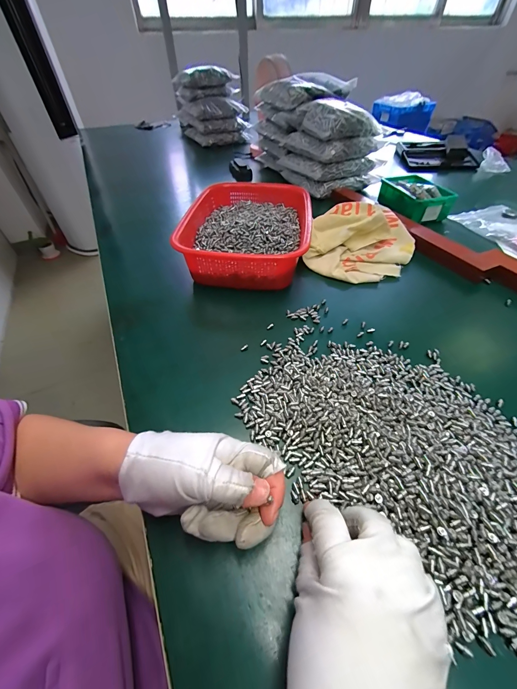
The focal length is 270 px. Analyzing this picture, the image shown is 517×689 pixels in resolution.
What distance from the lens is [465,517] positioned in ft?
0.687

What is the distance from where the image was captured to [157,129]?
1256 mm

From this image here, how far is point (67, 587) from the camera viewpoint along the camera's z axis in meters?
0.187

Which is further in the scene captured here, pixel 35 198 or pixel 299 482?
pixel 35 198

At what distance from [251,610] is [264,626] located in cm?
1.2

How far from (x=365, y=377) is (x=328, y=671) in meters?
0.238

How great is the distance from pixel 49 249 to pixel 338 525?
2335 millimetres

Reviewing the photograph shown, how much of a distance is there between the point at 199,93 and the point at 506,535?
1465 millimetres

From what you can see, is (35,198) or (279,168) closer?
(279,168)

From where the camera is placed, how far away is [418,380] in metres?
0.314

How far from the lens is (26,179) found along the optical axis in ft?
5.296

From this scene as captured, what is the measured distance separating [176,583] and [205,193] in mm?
581

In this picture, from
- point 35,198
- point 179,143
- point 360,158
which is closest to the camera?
point 360,158

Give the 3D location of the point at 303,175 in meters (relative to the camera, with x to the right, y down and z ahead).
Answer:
(0.115, -0.429, 0.691)

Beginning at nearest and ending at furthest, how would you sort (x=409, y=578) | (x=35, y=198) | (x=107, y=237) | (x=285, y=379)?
(x=409, y=578)
(x=285, y=379)
(x=107, y=237)
(x=35, y=198)

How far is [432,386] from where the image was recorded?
30.8 centimetres

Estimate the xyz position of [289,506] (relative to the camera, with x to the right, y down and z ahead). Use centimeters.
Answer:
(2.7, 13.8, 23.3)

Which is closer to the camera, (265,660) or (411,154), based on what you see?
(265,660)

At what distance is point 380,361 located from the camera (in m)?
0.331

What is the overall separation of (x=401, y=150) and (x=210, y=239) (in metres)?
0.890

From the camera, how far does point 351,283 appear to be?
45.1 centimetres

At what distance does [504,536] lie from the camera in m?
0.205

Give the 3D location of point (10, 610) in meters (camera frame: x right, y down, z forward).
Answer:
(-0.147, 0.157, 0.162)
